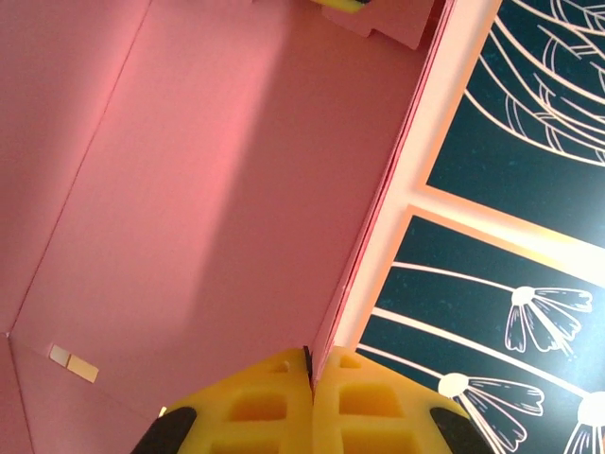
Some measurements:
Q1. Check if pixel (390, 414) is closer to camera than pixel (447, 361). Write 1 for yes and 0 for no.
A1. 1

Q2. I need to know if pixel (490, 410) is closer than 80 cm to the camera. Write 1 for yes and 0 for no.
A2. 1

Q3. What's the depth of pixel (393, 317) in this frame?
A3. 51.5 cm.

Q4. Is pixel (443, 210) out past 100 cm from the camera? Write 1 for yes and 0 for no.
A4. 0

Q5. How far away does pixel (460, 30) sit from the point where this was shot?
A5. 48.2 cm.

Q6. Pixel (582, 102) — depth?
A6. 45.1 cm.

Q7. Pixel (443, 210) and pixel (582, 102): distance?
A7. 20.6 cm.

